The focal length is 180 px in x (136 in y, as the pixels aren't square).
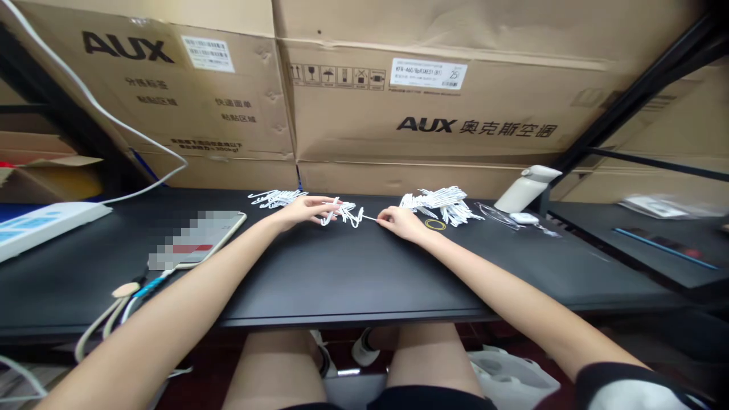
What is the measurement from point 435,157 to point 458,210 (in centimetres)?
19.2

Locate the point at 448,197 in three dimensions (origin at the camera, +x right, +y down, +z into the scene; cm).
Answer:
(20.8, -2.8, 44.1)

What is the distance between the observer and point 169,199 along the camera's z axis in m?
0.445

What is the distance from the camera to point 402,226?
34.6cm

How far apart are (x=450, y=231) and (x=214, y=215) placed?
53.2cm

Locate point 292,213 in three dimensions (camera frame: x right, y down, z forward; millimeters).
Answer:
(-123, 18, 308)

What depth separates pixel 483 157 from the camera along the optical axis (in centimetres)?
47.8

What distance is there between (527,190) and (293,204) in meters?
0.587

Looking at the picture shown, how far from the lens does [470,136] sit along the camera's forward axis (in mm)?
430

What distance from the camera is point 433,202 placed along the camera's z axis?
0.431m

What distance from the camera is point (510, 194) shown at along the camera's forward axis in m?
0.511

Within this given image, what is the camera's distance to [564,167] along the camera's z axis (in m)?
0.499

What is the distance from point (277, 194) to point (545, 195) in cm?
78.5

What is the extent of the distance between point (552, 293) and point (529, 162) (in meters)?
0.432

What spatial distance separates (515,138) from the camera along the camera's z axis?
44.2 centimetres

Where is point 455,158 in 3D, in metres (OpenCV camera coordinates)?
(0.245, -0.169, 0.477)

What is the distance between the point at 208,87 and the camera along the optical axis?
33.8 centimetres
